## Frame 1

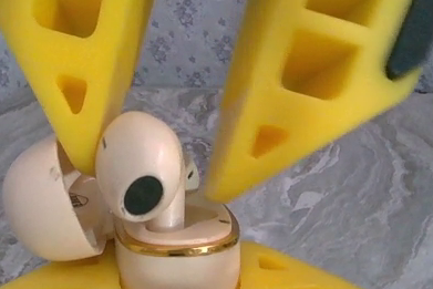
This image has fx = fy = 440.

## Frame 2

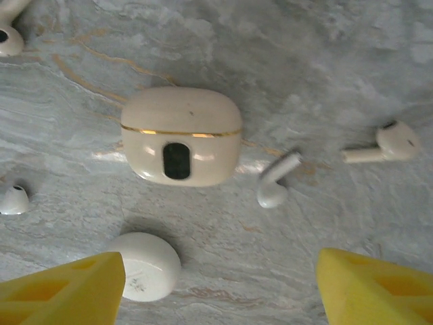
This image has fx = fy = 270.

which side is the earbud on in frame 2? right
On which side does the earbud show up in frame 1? left
